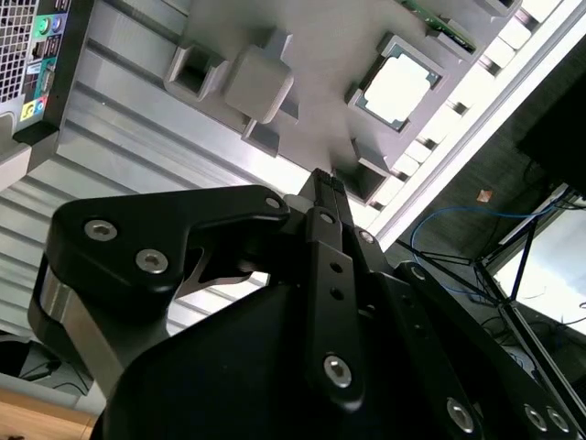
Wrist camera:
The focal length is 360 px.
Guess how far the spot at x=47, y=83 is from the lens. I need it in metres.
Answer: 0.288 m
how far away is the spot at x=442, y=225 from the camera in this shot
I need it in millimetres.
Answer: 1421 mm
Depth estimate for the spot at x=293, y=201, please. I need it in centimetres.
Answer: 13.5 cm
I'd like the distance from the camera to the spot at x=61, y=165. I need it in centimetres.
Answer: 35.5 cm
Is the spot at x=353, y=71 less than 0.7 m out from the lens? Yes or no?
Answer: yes
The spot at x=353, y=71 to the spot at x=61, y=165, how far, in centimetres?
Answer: 29.3 cm
